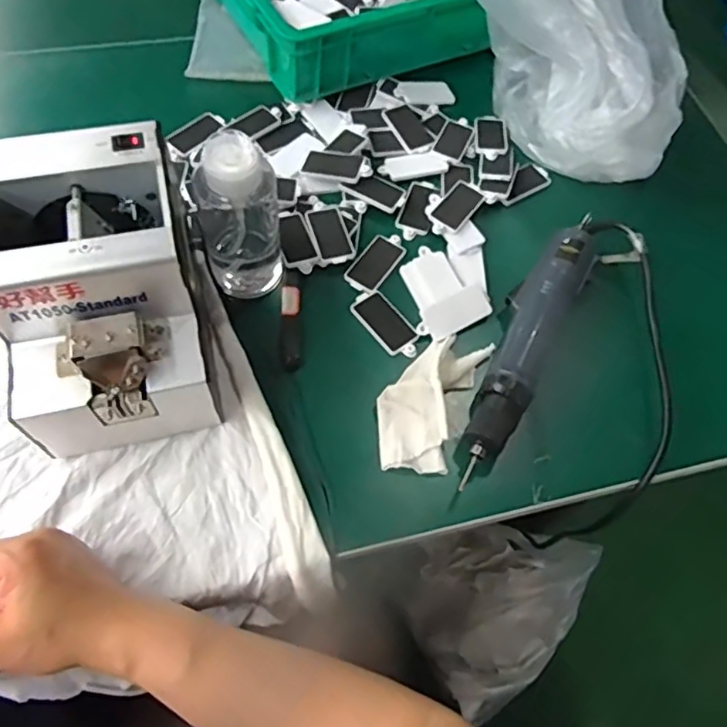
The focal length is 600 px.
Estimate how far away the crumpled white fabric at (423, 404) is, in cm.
47.8
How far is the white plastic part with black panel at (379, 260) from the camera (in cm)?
55.4
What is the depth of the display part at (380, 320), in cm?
52.2
